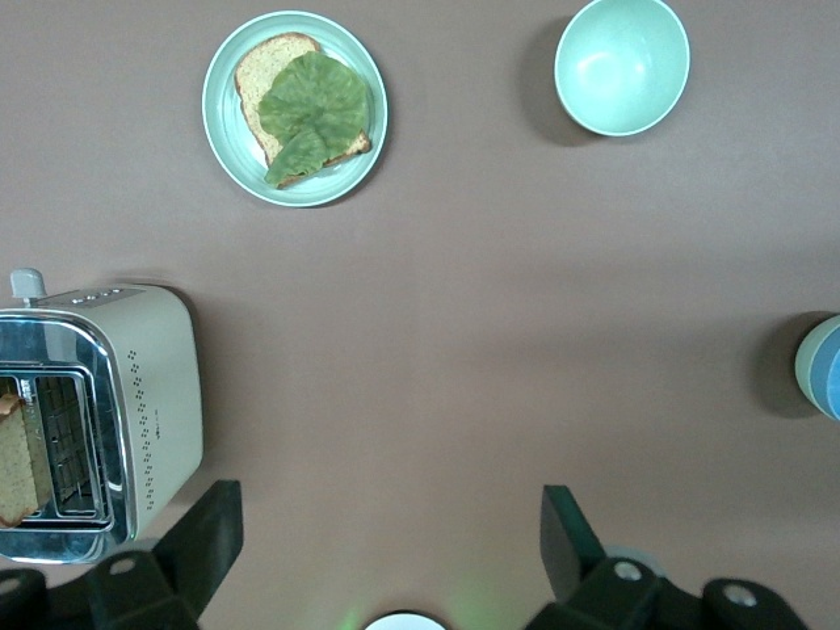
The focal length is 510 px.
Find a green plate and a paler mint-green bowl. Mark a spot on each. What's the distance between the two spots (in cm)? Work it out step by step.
Green plate: at (238, 151), depth ≈ 55.9 cm
Paler mint-green bowl: at (622, 59), depth ≈ 54.0 cm
Gap in the image plane ≈ 42.8 cm
Depth gap = 55.9 - 54.0 = 1.9 cm
Straight-line distance = sqrt(gap in the image plane^2 + depth gap^2) = sqrt(42.8^2 + 1.9^2) = 42.8 cm
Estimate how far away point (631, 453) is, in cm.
65.3
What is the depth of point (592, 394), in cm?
63.5
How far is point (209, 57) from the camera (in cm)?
55.0
